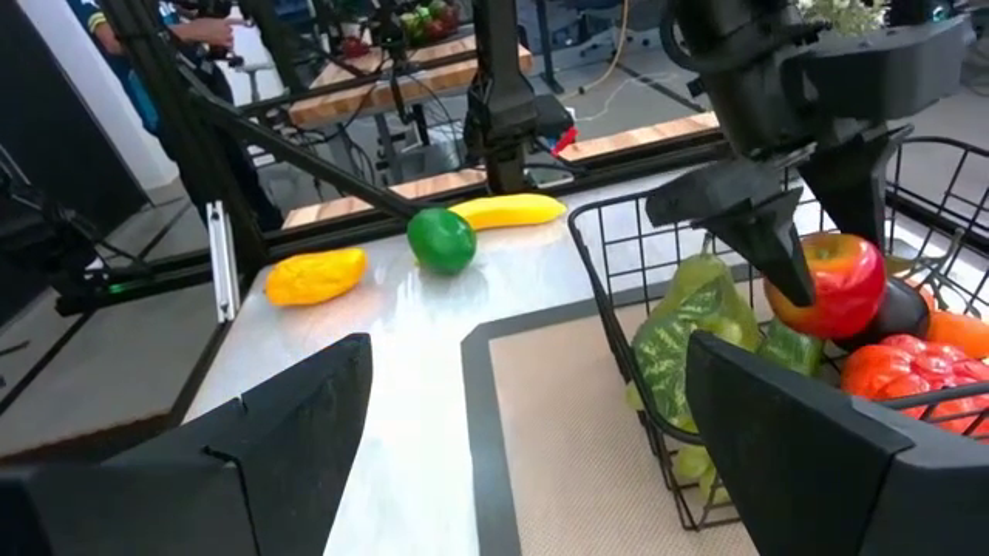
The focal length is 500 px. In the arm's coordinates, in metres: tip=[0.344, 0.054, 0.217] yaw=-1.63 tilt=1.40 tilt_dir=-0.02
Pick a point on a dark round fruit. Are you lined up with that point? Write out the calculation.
Dark round fruit: at (441, 233)
Spot straight below the gripper: below the picture
Offset right in the picture ≈ -0.100 m
Offset up in the picture ≈ 0.404 m
Picture right, in the arm's axes = (cos(yaw), sin(yaw)) = (cos(-1.63), sin(-1.63)) = (-0.059, -0.998)
Picture up, in the arm's axes = (-sin(yaw), cos(yaw)) = (0.998, -0.059)
Move = offset right × picture right + offset up × picture up = -0.100 × (-0.059, -0.998) + 0.404 × (0.998, -0.059) = (0.409, 0.076) m
Goal = tip + move = (0.344, 0.054) + (0.409, 0.076) = (0.753, 0.130) m
Length of the move = √(0.409² + 0.076²) = 0.416 m
Lined up (within 0.02 m)? 0.416 ≥ 0.02, so no
